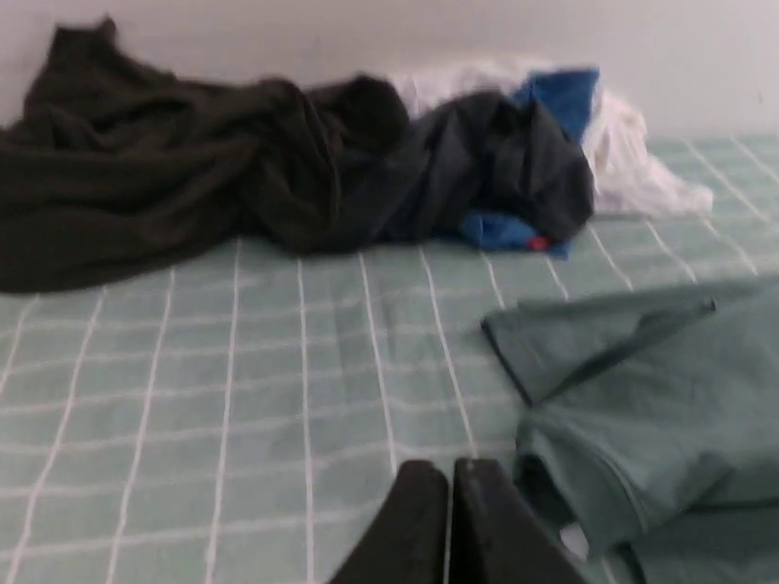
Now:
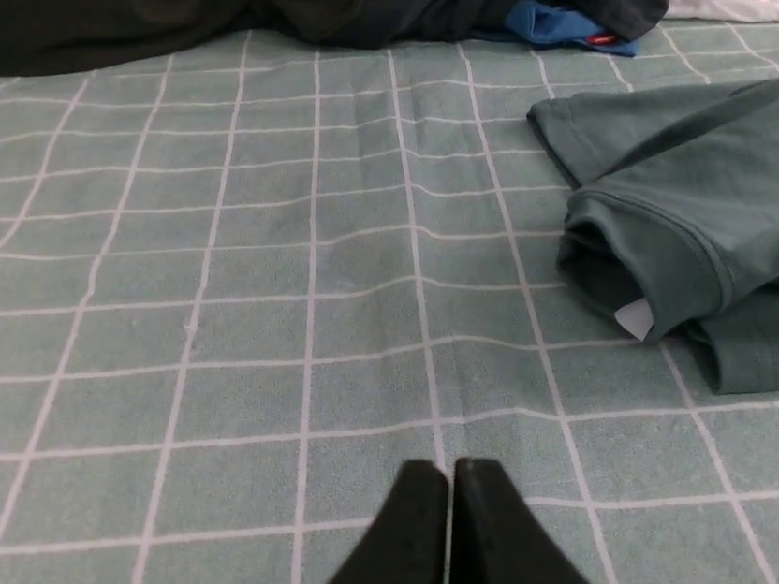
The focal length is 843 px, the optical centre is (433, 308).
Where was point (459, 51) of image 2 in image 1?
[421, 255]
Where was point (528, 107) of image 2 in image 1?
[481, 316]
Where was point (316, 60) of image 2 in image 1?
[299, 270]
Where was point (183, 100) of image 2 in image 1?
[187, 317]
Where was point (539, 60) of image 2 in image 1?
[489, 264]
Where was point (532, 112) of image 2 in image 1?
[485, 323]
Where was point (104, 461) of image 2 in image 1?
out of view
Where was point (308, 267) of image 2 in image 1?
[305, 489]
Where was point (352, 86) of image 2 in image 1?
[331, 297]
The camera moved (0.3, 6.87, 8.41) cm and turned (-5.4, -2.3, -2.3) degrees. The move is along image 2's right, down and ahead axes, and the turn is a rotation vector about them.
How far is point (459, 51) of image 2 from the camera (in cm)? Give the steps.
Same point in image 1: (421, 255)
Lens distortion: small
Without the rotation = (421, 255) rotated by (5.4, 2.3, 2.3) degrees = (459, 175)
Shift in y = 175 - 51 = 124 px
Pixels from centre = 175 - 308 = -133 px
Depth = (focal length · move down - pixels from centre · move ahead) / shift = (843 · 6.87 - (-133) · 8.41) / 124 = (5791.41 - (-1118.53)) / 124 = 6909.94 / 124 = 55.7 cm
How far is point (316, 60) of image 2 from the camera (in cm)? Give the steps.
Same point in image 1: (299, 270)
Lens distortion: small
Without the rotation = (299, 270) rotated by (5.4, 2.3, 2.3) degrees = (336, 186)
Shift in y = 186 - 60 = 126 px
Pixels from centre = 186 - 308 = -122 px
Depth = (focal length · move down - pixels from centre · move ahead) / shift = (843 · 6.87 - (-122) · 8.41) / 126 = (5791.41 - (-1026.02)) / 126 = 6817.43 / 126 = 54.1 cm
